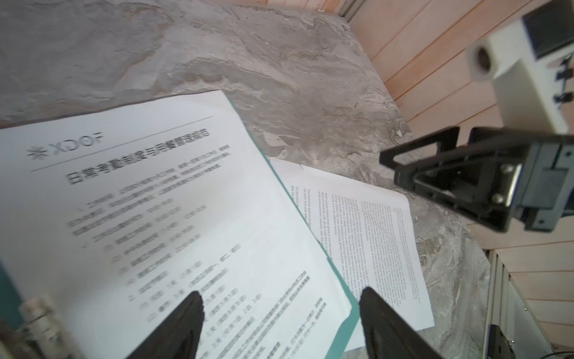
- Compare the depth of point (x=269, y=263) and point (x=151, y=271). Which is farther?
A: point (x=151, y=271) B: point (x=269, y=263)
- B
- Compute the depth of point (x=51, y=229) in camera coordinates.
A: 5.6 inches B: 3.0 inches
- A
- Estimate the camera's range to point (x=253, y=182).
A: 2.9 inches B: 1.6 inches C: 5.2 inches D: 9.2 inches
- D
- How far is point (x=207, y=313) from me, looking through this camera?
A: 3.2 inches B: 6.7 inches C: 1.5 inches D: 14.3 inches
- B
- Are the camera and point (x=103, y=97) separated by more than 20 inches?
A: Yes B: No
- B
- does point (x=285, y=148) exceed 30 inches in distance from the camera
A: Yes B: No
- B
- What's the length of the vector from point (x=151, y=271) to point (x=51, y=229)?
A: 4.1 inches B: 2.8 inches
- B
